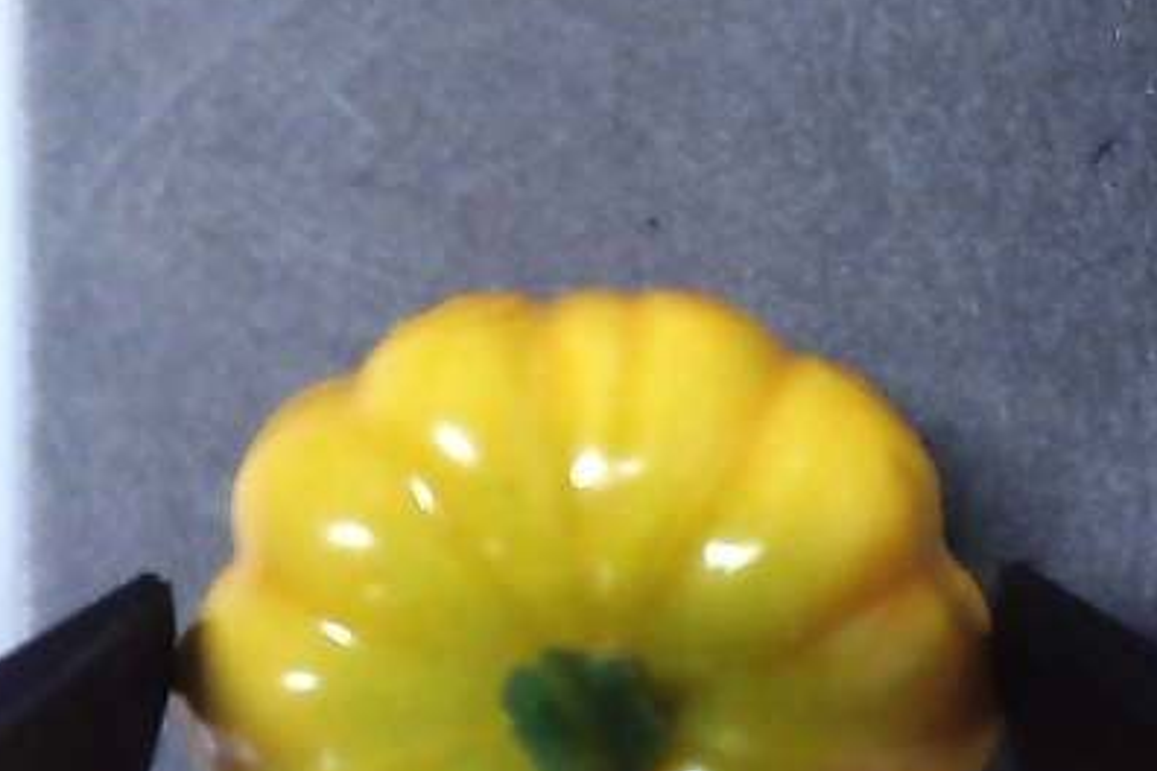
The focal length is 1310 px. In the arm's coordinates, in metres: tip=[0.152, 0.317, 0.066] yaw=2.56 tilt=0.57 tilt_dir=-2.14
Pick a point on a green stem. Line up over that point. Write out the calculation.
Green stem: pixel (591, 731)
Going straight down, the gripper lands at: (595, 615)
Gap right in the picture ≈ 0.000 m
Gap up in the picture ≈ -0.007 m
Picture right, in the arm's axes = (cos(yaw), sin(yaw)) = (cos(2.56), sin(2.56)) = (-0.836, 0.549)
Picture up, in the arm's axes = (-sin(yaw), cos(yaw)) = (-0.549, -0.836)
Move = gap right * picture right + gap up * picture up = 0.000 * (-0.836, 0.549) + (-0.007) * (-0.549, -0.836) = (0.004, 0.006) m
Target = tip + move = (0.152, 0.317) + (0.004, 0.006) = (0.156, 0.323) m
Distance to move = sqrt(0.004^2 + 0.006^2) = 0.007 m
Lined up to begin with (within 0.02 m)? 0.007 < 0.02, so yes
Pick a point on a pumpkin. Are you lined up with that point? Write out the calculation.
Pumpkin: pixel (591, 477)
Going straight down, the gripper lands at: (595, 615)
Gap right in the picture ≈ 0.000 m
Gap up in the picture ≈ 0.012 m
Picture right, in the arm's axes = (cos(yaw), sin(yaw)) = (cos(2.56), sin(2.56)) = (-0.836, 0.549)
Picture up, in the arm's axes = (-sin(yaw), cos(yaw)) = (-0.549, -0.836)
Move = gap right * picture right + gap up * picture up = 0.000 * (-0.836, 0.549) + 0.012 * (-0.549, -0.836) = (-0.007, -0.010) m
Target = tip + move = (0.152, 0.317) + (-0.007, -0.010) = (0.145, 0.307) m
Distance to move = sqrt((-0.007)^2 + (-0.010)^2) = 0.012 m
Lined up (within 0.02 m)? 0.012 < 0.02, so yes
